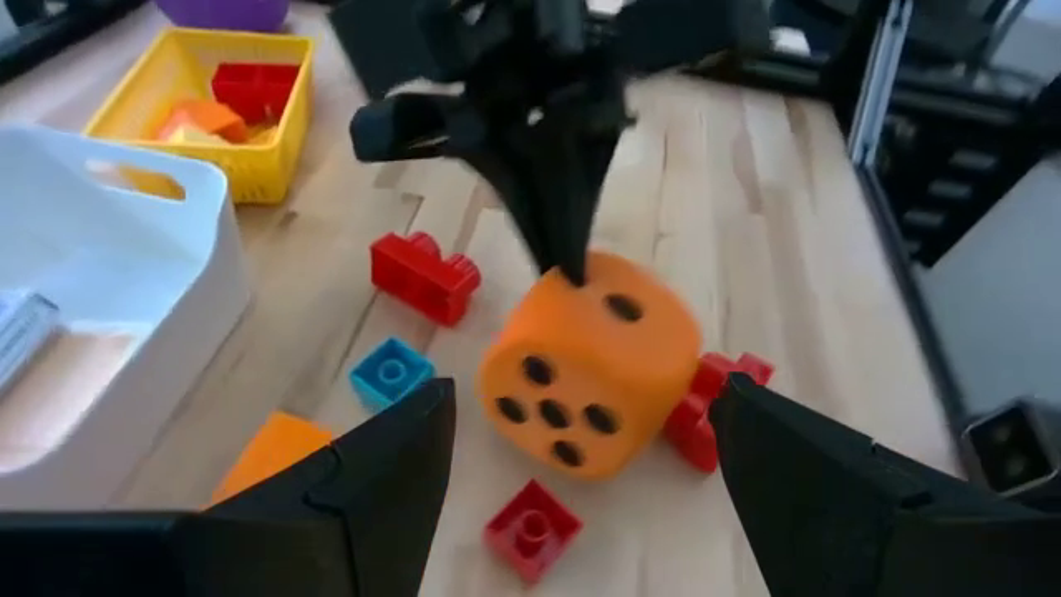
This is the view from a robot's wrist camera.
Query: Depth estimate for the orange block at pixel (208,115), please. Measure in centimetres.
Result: 38.8 cm
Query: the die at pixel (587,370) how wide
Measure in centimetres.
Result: 7.9 cm
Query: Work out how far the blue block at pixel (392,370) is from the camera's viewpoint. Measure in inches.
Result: 11.2 in
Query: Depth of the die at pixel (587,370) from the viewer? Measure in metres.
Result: 0.215 m
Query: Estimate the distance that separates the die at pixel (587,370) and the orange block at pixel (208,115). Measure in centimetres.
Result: 35.2 cm
